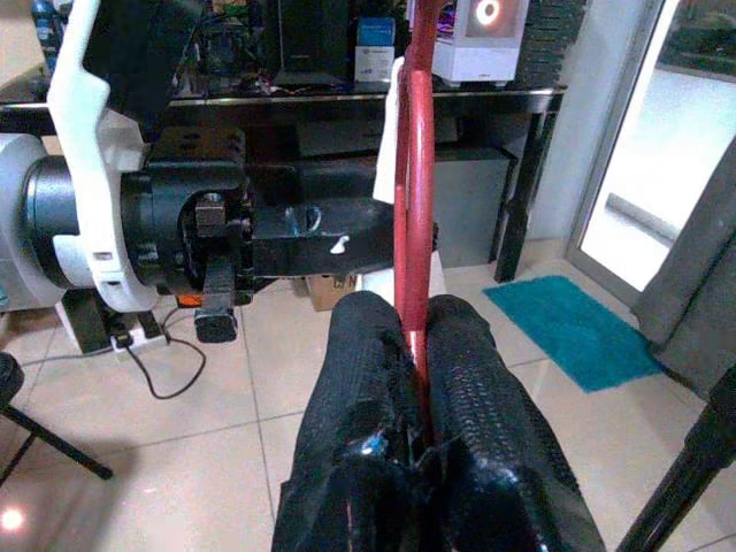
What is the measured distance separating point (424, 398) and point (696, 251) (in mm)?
1217

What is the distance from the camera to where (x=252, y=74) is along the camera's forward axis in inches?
45.15

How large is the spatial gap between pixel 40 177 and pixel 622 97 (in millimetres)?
1545

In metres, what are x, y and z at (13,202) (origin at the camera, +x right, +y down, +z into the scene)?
(-0.107, -0.020, 0.138)

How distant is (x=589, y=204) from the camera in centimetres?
149.9

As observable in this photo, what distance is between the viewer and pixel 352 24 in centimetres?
113.6

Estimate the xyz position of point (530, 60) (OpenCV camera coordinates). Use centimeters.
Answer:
(42.1, -54.5, 119.3)

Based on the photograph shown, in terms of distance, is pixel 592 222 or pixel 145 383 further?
pixel 592 222

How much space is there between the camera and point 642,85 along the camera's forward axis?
52.57 inches

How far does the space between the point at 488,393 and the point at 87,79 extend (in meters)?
0.125

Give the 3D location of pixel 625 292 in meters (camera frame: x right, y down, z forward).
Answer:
(0.794, 0.069, 1.425)

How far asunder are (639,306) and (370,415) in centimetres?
137.4

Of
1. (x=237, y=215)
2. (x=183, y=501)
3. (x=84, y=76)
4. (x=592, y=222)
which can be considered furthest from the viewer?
(x=592, y=222)

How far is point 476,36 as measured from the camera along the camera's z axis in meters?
1.135

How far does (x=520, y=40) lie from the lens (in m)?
1.157

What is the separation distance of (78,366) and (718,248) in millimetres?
1542

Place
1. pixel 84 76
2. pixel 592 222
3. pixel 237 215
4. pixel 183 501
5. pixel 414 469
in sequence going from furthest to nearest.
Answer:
pixel 592 222 → pixel 183 501 → pixel 237 215 → pixel 84 76 → pixel 414 469

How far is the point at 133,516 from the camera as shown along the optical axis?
905mm

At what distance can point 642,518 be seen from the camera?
0.409m

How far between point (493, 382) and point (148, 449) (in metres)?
1.118

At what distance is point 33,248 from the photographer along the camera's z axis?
147mm

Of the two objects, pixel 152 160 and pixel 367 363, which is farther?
pixel 152 160

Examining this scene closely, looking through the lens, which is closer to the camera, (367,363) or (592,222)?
(367,363)
